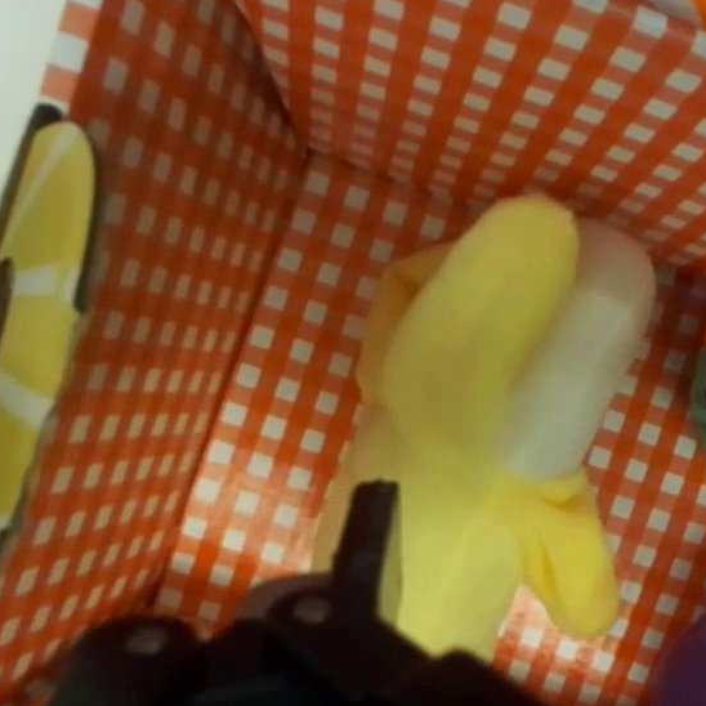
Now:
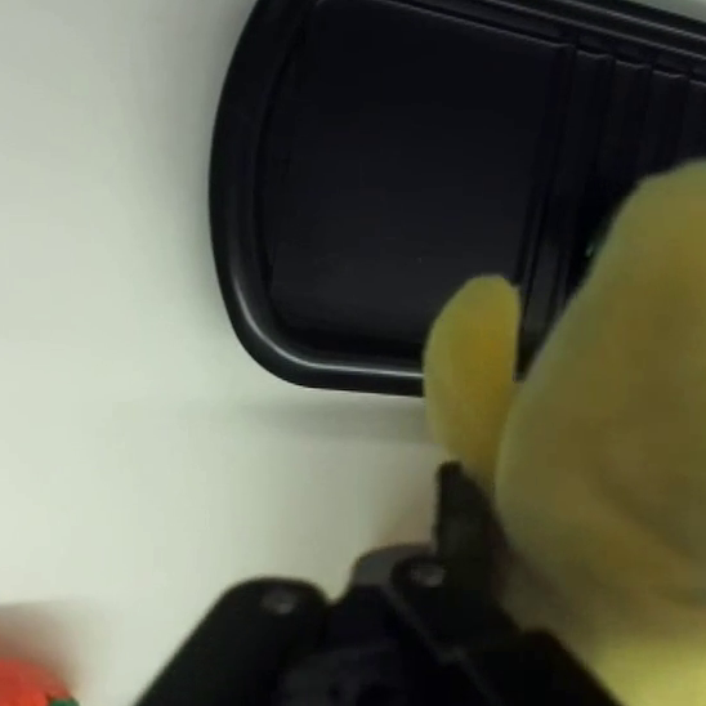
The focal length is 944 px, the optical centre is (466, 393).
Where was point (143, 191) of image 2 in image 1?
out of view
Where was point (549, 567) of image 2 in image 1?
moved
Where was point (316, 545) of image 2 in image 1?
hidden
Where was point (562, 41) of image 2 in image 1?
out of view
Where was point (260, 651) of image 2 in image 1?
on the gripper
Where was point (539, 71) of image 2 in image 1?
out of view
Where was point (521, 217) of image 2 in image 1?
out of view
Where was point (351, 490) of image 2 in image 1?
out of view
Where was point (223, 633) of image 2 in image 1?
on the gripper
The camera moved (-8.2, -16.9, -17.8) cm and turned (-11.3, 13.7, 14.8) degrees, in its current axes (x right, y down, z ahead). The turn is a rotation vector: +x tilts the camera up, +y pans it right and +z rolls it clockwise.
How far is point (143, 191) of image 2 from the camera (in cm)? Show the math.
In image 1: out of view, so can't triangulate
Depth ≈ 32.3 cm
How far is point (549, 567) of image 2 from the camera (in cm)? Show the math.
In image 1: it moved, so can't triangulate
Depth ≈ 15.0 cm
